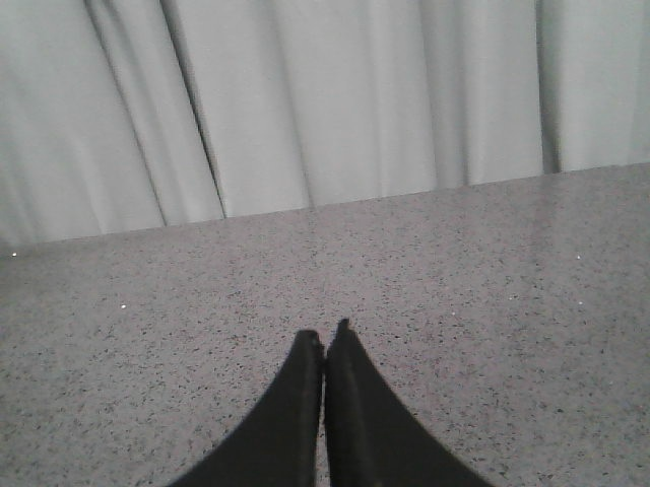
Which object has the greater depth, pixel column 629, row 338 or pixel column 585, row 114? Pixel column 585, row 114
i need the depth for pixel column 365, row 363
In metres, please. 0.096 m
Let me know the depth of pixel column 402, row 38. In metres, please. 0.528 m
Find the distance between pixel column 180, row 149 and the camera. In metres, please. 0.567 m
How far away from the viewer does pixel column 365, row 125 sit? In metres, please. 0.581 m
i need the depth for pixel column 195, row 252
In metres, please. 0.533 m
